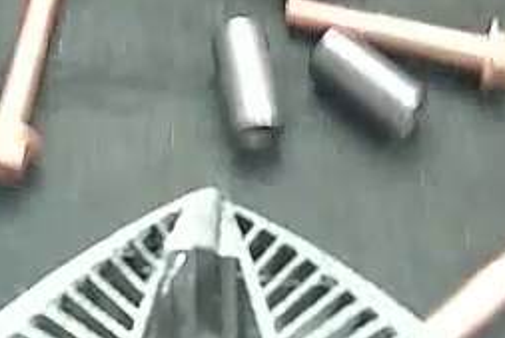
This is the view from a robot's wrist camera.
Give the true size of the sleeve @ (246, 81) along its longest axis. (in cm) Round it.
The maximum extent of the sleeve @ (246, 81) is roughly 4 centimetres.

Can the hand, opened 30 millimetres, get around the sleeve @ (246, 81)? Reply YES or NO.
YES

